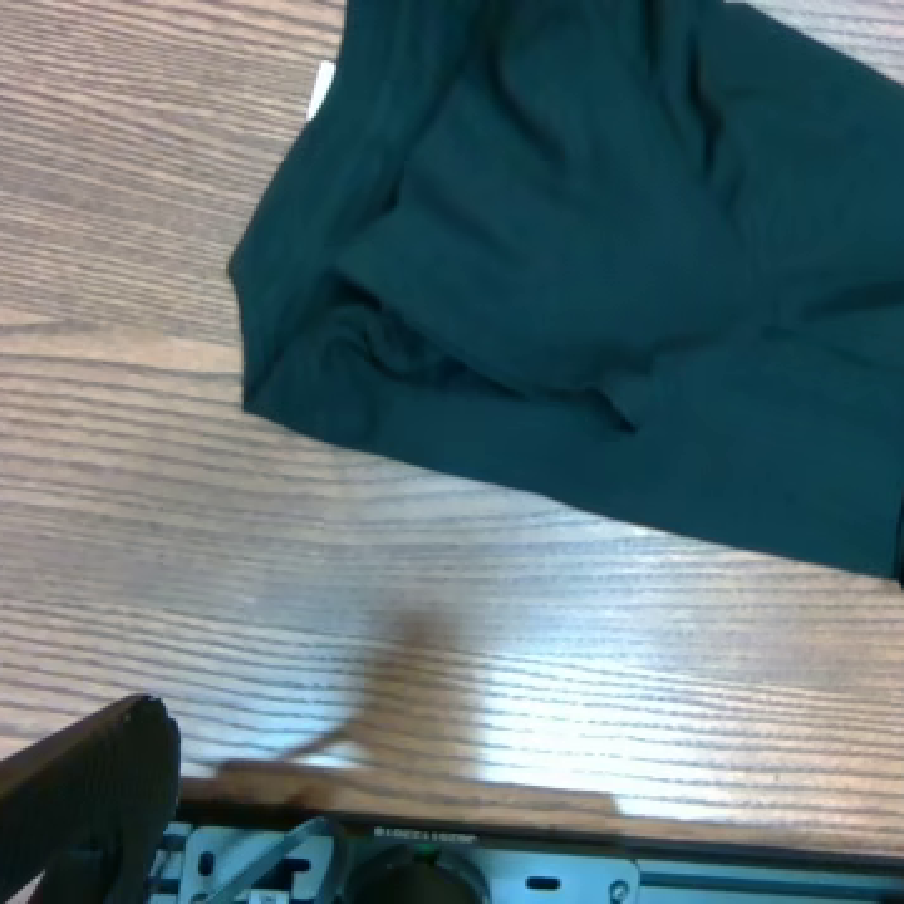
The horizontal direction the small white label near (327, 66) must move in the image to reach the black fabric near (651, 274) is right.
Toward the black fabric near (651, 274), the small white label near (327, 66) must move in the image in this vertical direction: down.
